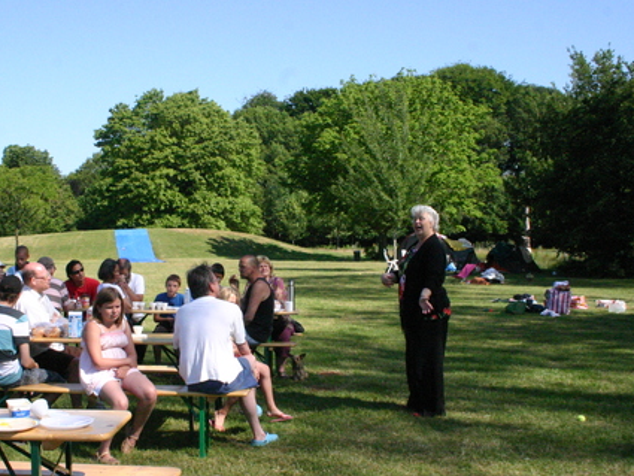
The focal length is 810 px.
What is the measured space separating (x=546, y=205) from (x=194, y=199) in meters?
34.3

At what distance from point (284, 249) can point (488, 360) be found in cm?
4593

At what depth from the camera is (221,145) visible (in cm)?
6163

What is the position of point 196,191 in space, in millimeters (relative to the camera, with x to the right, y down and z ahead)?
(-9288, -3555, 61457)

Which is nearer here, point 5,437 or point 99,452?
point 5,437

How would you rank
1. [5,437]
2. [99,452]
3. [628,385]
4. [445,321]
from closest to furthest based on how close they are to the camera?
[5,437] < [99,452] < [445,321] < [628,385]

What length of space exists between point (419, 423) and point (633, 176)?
25147mm

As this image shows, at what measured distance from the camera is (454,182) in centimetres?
4344

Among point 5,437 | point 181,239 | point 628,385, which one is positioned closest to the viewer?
point 5,437

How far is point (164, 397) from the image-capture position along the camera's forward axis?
8.30 m

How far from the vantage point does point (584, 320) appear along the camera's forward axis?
15738 mm

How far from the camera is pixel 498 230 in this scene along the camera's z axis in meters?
53.9

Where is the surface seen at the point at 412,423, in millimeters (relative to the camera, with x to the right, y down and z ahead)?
(854, 1662, 7283)

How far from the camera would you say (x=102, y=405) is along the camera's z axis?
6.39 metres

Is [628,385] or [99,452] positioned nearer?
[99,452]

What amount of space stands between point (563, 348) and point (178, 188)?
51.7 metres

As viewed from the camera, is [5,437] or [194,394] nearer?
[5,437]

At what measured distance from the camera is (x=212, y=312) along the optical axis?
6.13 m

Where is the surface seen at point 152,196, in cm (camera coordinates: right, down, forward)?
(-1239, -316, 6019)

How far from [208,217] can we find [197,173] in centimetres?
339

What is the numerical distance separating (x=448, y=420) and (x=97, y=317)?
3.36 metres

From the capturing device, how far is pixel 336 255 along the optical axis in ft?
184

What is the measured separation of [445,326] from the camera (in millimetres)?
7475
